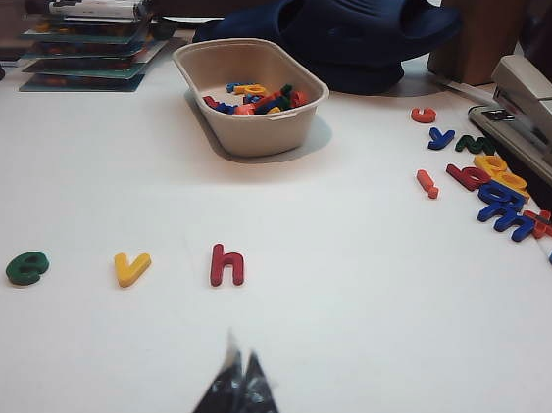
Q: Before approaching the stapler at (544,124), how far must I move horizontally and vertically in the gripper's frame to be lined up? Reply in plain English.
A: It's 21.2 centimeters right and 6.1 centimeters down in the gripper's frame.
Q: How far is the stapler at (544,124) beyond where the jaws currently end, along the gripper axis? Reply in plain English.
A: 27.7 centimeters forward.
